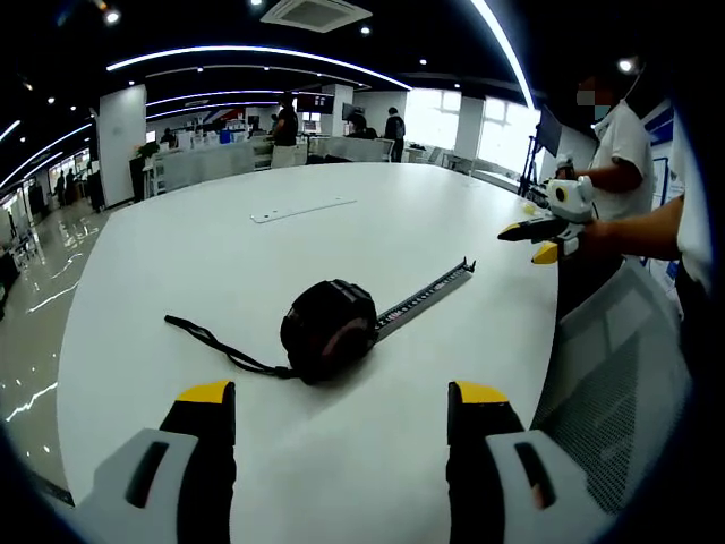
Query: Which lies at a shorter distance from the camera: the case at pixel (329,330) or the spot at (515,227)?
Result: the case at pixel (329,330)
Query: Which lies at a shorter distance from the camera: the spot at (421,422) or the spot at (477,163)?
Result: the spot at (421,422)
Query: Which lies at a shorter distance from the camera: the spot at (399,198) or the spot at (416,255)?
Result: the spot at (416,255)
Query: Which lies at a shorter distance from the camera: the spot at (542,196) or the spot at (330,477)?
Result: the spot at (330,477)
